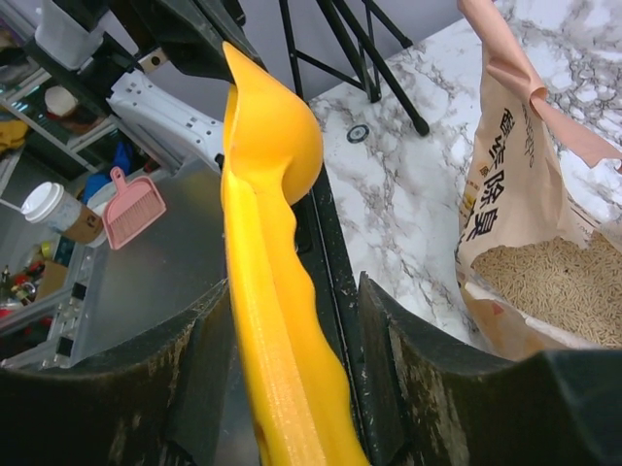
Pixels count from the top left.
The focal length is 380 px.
Which one is closer up, the paper cup near column 44, row 204 or the open bag near column 505, row 194?
Answer:
open bag
Does the pink dustpan near column 131, row 204 fall at a range of less than 60 centimetres from the camera? True or false?
Answer:
False
i need the depth for pixel column 603, row 298
Report lengths in centimeters. Number only.
Answer:
28.1
